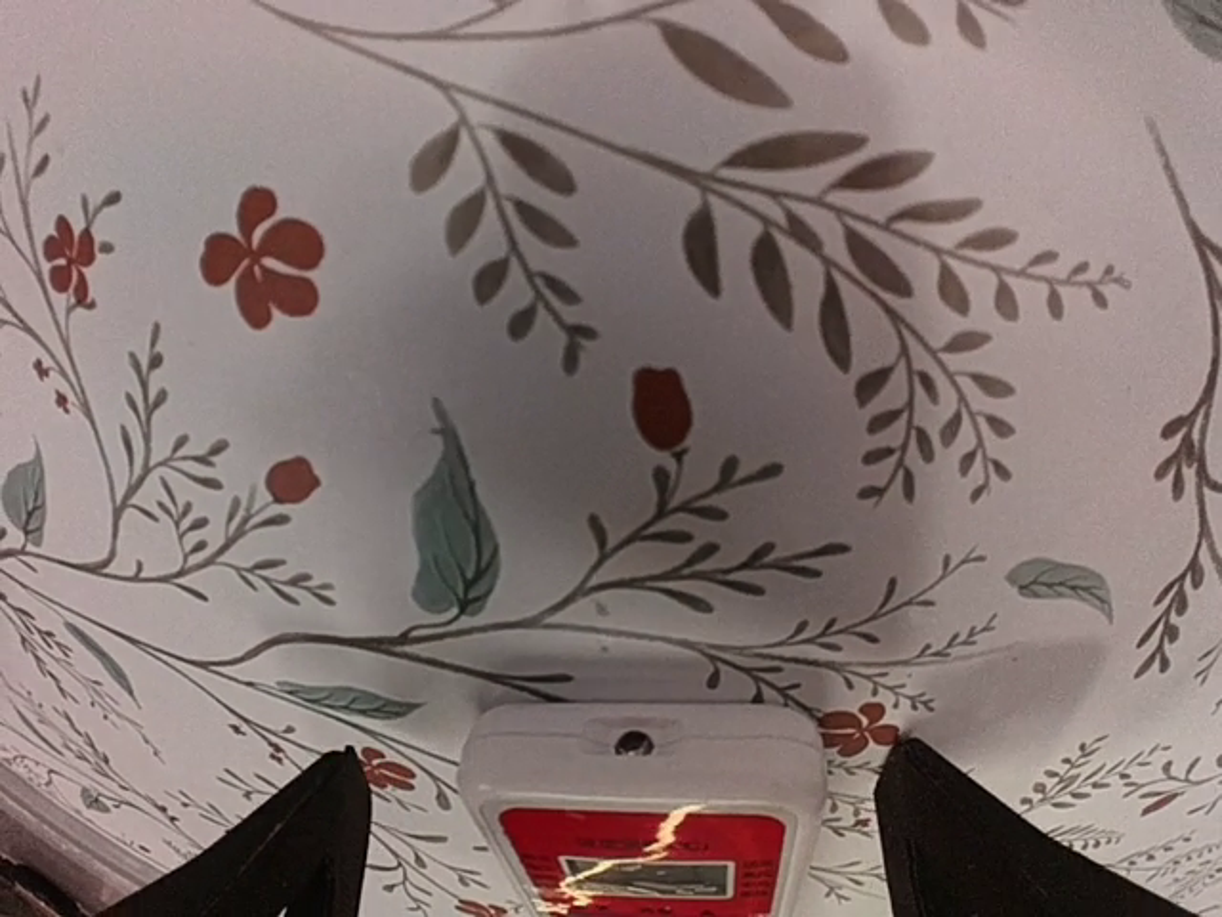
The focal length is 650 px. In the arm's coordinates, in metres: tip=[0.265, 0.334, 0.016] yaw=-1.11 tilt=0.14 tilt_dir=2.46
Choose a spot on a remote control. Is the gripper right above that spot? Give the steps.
Remote control: pixel (644, 767)
Going straight down, the gripper lands at: (622, 791)
Gap right in the picture ≈ 0.004 m
Gap up in the picture ≈ 0.016 m
Picture right, in the arm's axes = (cos(yaw), sin(yaw)) = (cos(-1.11), sin(-1.11)) = (0.445, -0.896)
Picture up, in the arm's axes = (-sin(yaw), cos(yaw)) = (0.896, 0.445)
Move = gap right · picture right + gap up · picture up = 0.004 · (0.445, -0.896) + 0.016 · (0.896, 0.445) = (0.016, 0.004) m
New position = tip + move = (0.265, 0.334) + (0.016, 0.004) = (0.281, 0.338) m
Distance to move = √(0.016² + 0.004²) = 0.016 m
Lined up (within 0.02 m)? 0.016 < 0.02, so yes
